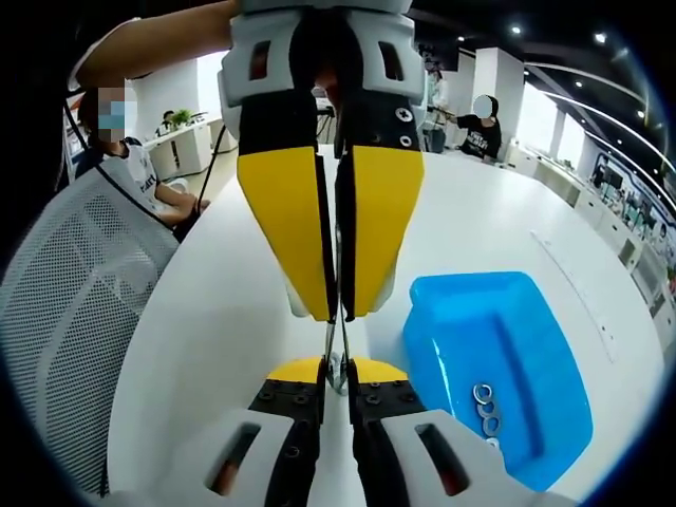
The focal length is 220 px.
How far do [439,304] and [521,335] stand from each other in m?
0.09

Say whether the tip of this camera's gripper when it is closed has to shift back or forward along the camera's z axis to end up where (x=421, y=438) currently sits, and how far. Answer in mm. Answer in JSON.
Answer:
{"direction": "back", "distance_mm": 74}

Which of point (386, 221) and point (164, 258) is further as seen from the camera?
point (164, 258)

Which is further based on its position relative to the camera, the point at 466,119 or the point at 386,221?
the point at 466,119

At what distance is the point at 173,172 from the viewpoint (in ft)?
8.28

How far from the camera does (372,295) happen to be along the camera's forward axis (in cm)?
6.3

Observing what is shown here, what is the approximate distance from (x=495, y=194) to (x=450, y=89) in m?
1.78

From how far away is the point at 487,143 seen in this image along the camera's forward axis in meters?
1.46

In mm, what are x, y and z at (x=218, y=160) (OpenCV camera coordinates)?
(-1984, -1614, 2998)

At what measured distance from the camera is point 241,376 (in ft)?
0.43

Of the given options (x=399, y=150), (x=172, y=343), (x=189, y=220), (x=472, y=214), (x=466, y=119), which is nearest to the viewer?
(x=399, y=150)

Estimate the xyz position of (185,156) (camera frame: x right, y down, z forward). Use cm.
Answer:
(-218.7, -144.7, 236.5)

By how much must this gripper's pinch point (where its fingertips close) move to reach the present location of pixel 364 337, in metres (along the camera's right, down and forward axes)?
(0.015, -0.002, 0.038)

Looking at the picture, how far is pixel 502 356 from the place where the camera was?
141 mm

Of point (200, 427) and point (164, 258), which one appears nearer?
point (200, 427)

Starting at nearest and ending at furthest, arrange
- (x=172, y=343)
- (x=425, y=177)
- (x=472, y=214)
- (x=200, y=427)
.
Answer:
(x=200, y=427) < (x=172, y=343) < (x=472, y=214) < (x=425, y=177)

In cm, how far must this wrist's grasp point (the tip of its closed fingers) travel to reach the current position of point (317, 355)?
3.4

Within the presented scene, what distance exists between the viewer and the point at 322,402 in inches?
3.21

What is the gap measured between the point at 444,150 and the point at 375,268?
248.3cm

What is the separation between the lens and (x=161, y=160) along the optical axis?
2312mm

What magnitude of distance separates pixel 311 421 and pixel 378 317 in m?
0.13

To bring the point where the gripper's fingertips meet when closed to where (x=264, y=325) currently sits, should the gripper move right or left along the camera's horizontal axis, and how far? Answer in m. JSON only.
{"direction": "left", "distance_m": 0.064}

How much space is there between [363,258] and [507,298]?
17.7 cm

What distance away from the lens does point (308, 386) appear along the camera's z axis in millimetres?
78

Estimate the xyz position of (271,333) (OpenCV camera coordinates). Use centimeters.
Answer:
(-5.3, 5.8, 16.3)

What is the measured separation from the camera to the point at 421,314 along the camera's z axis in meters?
0.12

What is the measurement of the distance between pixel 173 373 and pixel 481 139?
224.0cm
